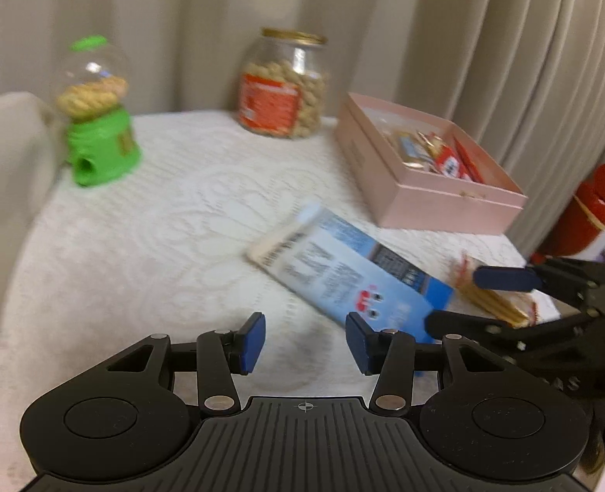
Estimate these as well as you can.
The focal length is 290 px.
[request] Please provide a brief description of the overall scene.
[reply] A table with a patterned white cover holds several items, including a small dispenser, a jar, an open box of packaged items and a flat packet. Pale curtains hang behind the table. A black gripper is visible at the bottom of the view, and part of another dark mechanical device appears at the right.
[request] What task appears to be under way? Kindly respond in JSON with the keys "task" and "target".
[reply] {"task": "apparently reaching towards an item on the table in order to pick it up", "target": "probably the flat packet in front of the gripper"}
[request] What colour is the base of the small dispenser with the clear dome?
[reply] Bright green
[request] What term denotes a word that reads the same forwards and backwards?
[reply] A palindrome
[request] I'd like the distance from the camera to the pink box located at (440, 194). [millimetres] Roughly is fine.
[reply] 249 millimetres
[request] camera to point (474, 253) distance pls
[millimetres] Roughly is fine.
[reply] 276 millimetres
